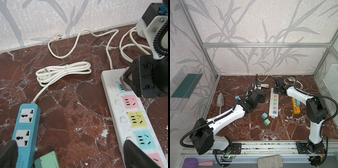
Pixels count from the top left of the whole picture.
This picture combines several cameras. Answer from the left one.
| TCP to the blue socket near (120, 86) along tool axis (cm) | 22.0 |
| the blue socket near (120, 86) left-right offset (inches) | right by 5.6 |
